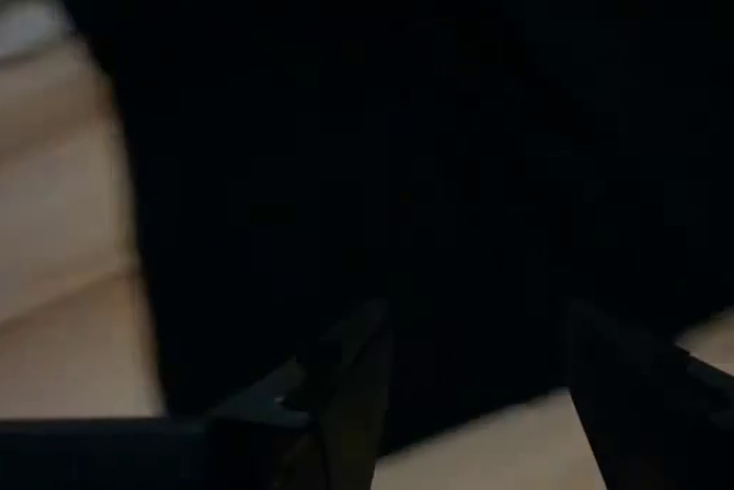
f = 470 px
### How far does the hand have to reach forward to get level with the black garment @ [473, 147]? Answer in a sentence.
Only counting the approach direction, the black garment @ [473, 147] is forward of the fingertip plane by 6 inches.

